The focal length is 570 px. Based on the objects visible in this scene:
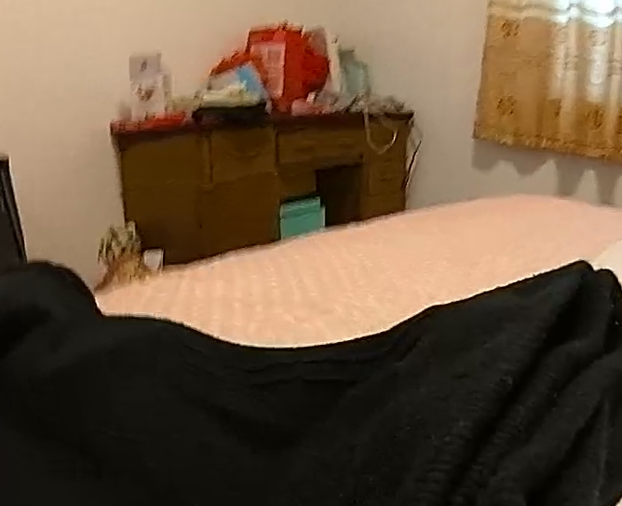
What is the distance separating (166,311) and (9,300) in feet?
1.060

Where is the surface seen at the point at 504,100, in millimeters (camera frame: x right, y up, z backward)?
(735, 645, -2171)

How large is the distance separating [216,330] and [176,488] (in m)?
0.334

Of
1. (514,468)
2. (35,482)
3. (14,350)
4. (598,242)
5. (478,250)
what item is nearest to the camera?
(514,468)

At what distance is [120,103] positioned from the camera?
81.09 inches

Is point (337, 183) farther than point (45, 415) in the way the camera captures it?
Yes

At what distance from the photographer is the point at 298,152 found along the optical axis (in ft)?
6.791

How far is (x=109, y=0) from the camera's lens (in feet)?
6.365

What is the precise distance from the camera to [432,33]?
7.821ft

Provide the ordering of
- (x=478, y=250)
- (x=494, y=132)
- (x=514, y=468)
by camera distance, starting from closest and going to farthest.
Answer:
(x=514, y=468) < (x=478, y=250) < (x=494, y=132)

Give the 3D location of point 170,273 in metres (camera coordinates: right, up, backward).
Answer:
(-0.164, -0.018, -0.659)

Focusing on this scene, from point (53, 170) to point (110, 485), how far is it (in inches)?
78.87

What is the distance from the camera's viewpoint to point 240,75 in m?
2.206

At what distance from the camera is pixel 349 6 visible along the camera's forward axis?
8.661ft

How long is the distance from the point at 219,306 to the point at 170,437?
1.239ft

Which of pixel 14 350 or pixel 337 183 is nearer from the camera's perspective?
pixel 14 350

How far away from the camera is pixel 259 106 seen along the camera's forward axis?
73.69 inches

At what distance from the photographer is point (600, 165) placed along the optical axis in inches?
78.96

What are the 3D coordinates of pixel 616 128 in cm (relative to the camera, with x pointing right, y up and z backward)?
(107.8, 51.8, -187.4)

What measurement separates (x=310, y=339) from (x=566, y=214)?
0.847m

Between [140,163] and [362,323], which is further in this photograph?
[140,163]

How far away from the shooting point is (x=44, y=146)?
73.97 inches

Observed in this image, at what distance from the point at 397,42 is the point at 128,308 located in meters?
2.279
